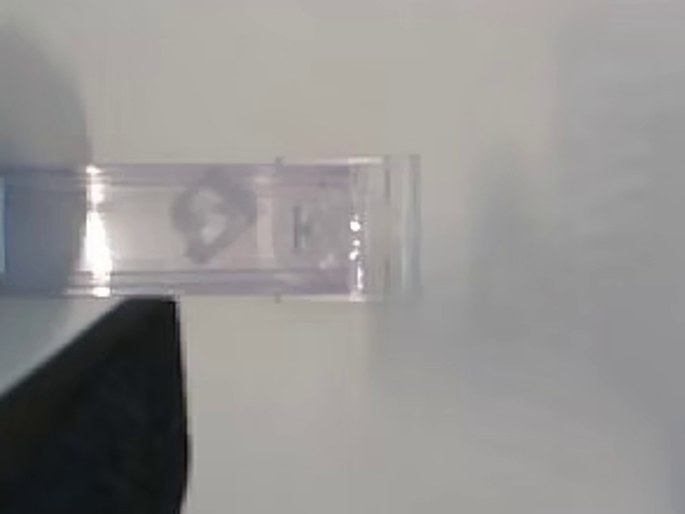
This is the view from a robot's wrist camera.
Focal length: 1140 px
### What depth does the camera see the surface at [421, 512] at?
30.3 centimeters

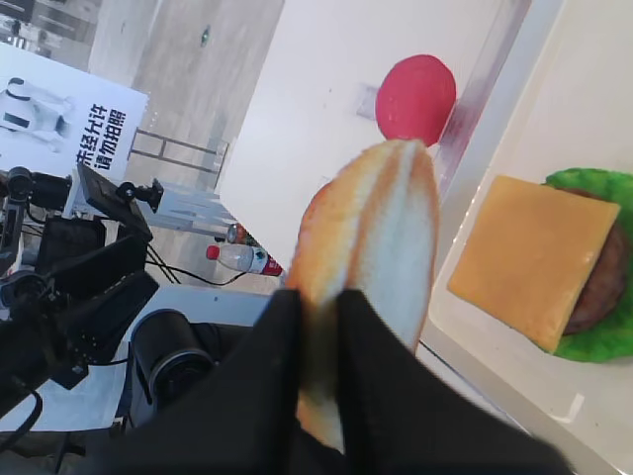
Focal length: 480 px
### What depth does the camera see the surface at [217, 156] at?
306.6 centimeters

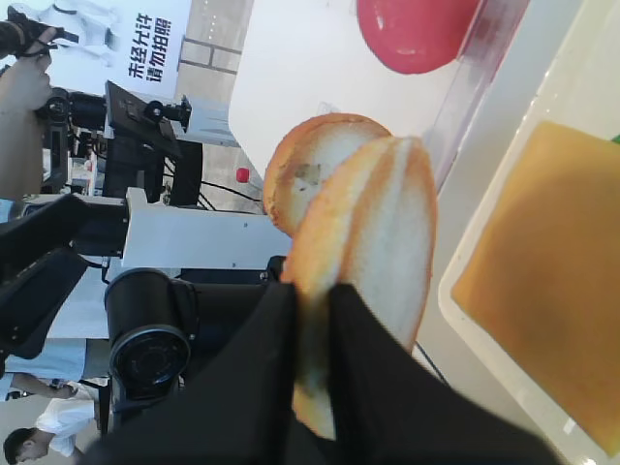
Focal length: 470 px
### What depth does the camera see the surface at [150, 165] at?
263.7 centimeters

